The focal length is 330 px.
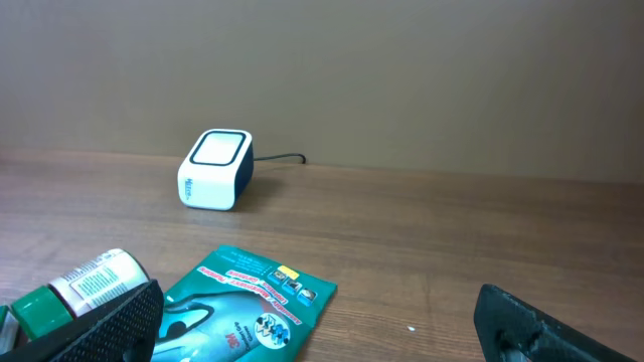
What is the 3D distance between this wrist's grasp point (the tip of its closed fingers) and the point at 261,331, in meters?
0.194

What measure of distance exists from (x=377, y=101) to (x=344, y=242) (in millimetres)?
273

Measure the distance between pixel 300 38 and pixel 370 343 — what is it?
0.461m

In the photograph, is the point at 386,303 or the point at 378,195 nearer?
the point at 386,303

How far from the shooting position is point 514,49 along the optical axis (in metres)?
0.501

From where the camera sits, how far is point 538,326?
0.226 ft

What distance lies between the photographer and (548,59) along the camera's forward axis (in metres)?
0.501

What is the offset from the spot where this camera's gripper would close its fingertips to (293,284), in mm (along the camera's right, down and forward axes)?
(-25, 69, 229)

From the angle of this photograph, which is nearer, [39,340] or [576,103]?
[39,340]

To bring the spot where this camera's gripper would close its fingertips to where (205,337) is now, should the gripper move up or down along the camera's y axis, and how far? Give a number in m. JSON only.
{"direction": "down", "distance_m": 0.086}

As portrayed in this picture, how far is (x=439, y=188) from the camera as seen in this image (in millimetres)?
549

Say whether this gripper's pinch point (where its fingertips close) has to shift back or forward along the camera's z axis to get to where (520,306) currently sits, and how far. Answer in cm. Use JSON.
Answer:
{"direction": "back", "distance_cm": 1.9}

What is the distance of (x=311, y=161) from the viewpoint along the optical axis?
638 millimetres

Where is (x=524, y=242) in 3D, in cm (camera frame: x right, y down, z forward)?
(26.4, 8.1, 41.6)

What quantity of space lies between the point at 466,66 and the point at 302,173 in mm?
326

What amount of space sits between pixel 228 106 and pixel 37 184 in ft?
1.155

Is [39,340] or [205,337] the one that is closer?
[39,340]

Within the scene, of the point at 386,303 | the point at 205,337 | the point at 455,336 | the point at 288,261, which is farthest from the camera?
the point at 288,261

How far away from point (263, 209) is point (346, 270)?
17.5 cm

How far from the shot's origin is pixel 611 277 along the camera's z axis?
36.1cm

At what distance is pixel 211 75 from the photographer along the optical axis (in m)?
0.589

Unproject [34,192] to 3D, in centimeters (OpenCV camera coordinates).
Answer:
(-46.7, 2.1, 53.1)

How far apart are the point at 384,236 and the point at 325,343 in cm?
17.8

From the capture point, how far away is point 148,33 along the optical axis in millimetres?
571

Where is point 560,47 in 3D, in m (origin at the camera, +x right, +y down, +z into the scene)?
(0.367, -0.201, 0.491)

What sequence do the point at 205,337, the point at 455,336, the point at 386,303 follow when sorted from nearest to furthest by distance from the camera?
the point at 205,337
the point at 455,336
the point at 386,303

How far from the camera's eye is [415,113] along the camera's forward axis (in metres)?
0.566
